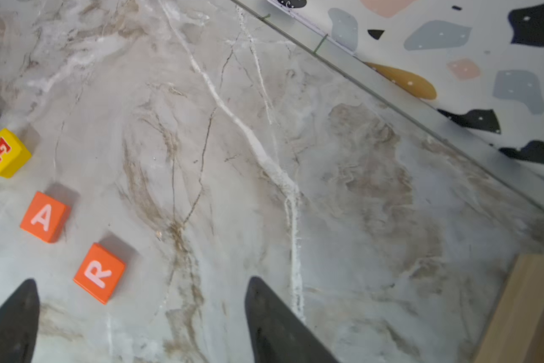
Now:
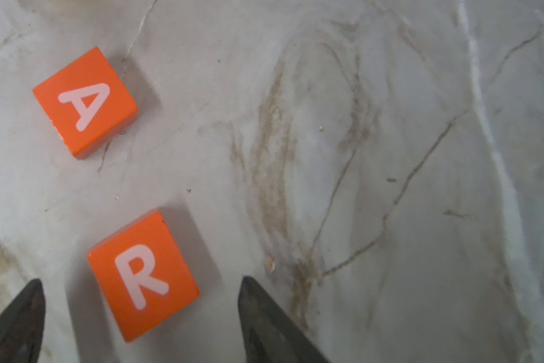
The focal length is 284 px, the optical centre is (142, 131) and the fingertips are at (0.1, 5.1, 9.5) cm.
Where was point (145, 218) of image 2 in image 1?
[90, 249]
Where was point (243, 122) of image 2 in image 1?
[119, 178]
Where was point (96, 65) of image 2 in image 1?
[40, 198]
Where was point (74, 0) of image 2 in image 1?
[19, 172]
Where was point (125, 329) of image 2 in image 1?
[101, 300]
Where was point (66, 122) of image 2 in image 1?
[39, 231]
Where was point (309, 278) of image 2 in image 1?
[178, 229]
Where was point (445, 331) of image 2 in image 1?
[247, 213]
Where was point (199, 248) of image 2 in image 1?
[124, 247]
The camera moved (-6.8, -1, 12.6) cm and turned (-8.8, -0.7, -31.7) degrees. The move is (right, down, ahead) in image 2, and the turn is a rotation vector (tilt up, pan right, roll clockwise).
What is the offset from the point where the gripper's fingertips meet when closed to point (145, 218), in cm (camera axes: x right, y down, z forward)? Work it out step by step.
Match in image 1: (90, 249)
Lens distortion: small, but non-square pixels can throw off triangulation
Estimated depth ≈ 10.0 cm
Right of the camera ≈ 0.1 cm
Down from the camera ≈ 2.9 cm
From the fingertips = (right, down, depth) - fingertips = (0.1, 2.9, 10.0) - (0.1, 5.1, 9.5) = (0.0, -2.2, 0.5) cm
Between the fingers? maybe
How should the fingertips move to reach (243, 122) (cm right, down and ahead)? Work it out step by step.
Match in image 1: (119, 178)
Lens distortion: small
Corrected for the turn = (119, 178) rotated by (8.8, 0.7, 31.7) degrees = (113, 118)
Disparity in x = 113 - 243 = -130 px
Pixels from centre = 113 - 142 = -29 px
Depth = (focal length × move right - pixels from centre × move ahead) / disparity = (284 × (-6.8) - (-29) × 12.6) / (-130) = (-1931.2 - (-365.4)) / (-130) = -1565.8 / (-130) = 12.0 cm
Right of the camera = (x - centre x) × depth / focal length = (243 - 142) × 12.0 / 284 = 4.3 cm
Down from the camera = (y - centre y) × depth / focal length = (122 - 131) × 12.0 / 284 = -0.4 cm
From the fingertips = (right, down, depth) - fingertips = (4.3, -0.4, 12.0) - (0.1, 5.1, 9.5) = (4.2, -5.5, 2.5) cm
Between the fingers? no
